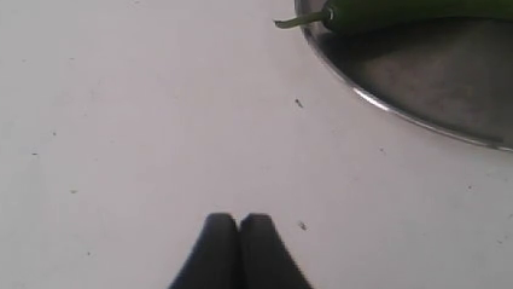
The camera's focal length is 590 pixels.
Operator: tcp to the plate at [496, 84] along the approach axis, how far
Use centimetres.
Robot: Something like 19.8 centimetres.
Operator: Which way, and how far, should the hand shift sideways to be centered on the plate? Use centimetres.
Robot: Approximately 13.8 centimetres to the right.
